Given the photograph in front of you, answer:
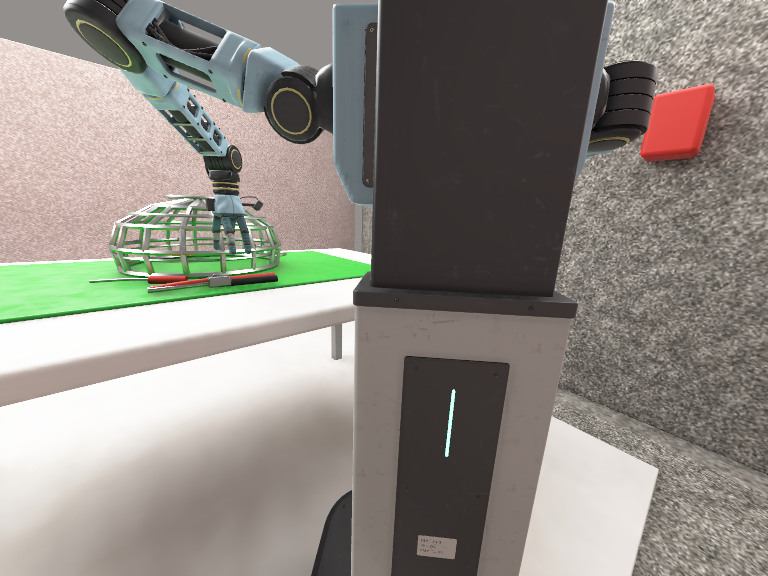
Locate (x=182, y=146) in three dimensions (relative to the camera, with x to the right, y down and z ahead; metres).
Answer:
(-1.675, -1.176, 2.366)

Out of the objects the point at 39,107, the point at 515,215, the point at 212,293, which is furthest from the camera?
the point at 39,107

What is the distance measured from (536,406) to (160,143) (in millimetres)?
3053

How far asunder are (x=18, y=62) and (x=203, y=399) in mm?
2400

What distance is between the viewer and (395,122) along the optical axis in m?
0.254

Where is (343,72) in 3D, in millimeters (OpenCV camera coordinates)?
(-49, -263, 348)

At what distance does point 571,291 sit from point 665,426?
2.564 feet

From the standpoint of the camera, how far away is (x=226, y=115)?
251.8 centimetres

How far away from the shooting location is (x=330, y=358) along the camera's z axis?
2007mm

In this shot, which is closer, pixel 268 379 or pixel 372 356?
pixel 372 356

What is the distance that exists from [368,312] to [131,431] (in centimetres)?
162.4

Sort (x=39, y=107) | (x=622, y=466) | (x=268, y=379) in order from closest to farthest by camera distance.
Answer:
(x=622, y=466) → (x=268, y=379) → (x=39, y=107)

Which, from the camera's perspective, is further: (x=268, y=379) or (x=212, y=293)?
(x=268, y=379)

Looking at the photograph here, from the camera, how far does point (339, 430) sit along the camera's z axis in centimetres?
133.7

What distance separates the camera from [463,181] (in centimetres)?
26.2

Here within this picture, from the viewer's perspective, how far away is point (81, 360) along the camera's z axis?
0.411 meters

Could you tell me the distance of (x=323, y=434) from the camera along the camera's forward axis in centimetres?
130.9

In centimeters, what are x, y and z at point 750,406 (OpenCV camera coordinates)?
(156.2, 50.5, 121.3)

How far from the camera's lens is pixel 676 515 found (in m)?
1.018

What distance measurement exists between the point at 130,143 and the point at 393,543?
300.6cm

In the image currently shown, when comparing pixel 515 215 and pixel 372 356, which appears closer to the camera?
pixel 515 215

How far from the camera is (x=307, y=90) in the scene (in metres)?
0.404

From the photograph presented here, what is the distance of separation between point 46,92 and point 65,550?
8.603 ft
